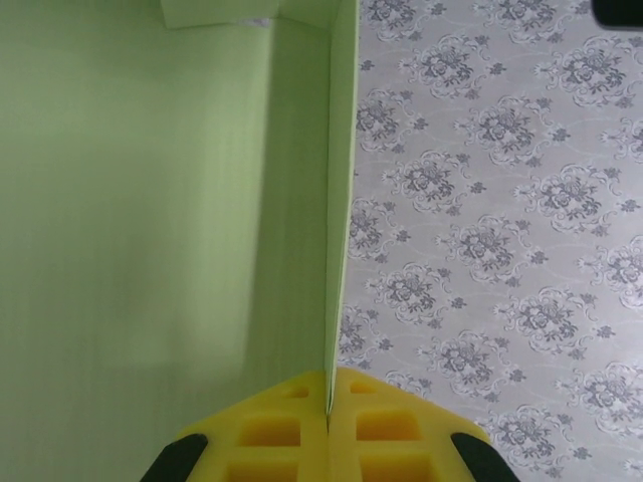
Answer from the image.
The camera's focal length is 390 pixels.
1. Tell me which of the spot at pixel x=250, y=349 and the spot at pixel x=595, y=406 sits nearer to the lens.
the spot at pixel x=250, y=349
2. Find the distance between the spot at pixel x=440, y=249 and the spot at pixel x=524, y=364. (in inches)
5.4 inches
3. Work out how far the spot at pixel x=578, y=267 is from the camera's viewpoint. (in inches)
14.3 inches
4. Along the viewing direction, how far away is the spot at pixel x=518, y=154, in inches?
14.8 inches
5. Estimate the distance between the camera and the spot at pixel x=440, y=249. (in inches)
15.7 inches
